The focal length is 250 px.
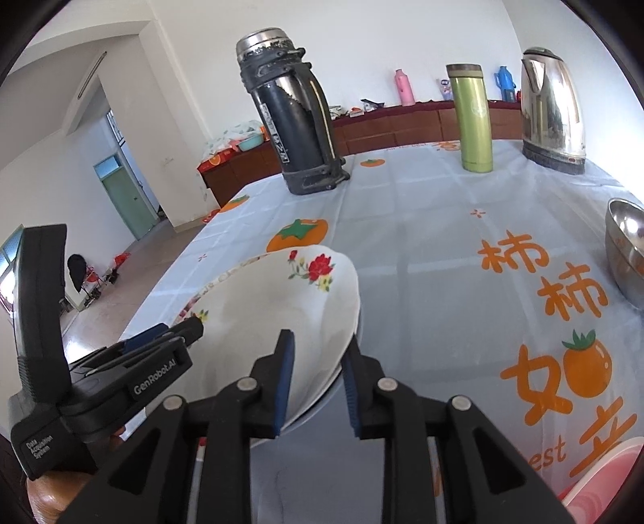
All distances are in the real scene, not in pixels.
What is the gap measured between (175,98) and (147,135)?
2.655 feet

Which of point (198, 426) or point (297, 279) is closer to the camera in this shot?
point (198, 426)

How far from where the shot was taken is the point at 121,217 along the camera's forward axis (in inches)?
166.09

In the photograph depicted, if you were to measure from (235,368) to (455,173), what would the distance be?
1.352 feet

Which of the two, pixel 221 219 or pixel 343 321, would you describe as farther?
pixel 221 219

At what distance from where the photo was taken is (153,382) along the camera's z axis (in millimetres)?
92

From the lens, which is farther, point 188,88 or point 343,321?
point 188,88

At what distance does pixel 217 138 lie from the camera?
229.8 cm

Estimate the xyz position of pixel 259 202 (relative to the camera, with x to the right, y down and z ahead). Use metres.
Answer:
(-0.116, -0.155, 0.500)

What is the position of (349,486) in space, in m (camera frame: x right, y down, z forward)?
(0.020, 0.118, 0.100)

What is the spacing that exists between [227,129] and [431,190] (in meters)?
2.71

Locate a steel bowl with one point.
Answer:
(628, 254)

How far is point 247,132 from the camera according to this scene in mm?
2213

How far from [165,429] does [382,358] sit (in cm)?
14.1

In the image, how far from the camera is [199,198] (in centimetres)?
309.5

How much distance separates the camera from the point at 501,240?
19.5cm

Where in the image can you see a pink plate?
[604, 488]

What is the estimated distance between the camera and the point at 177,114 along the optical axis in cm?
224.7

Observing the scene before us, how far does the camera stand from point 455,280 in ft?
0.60
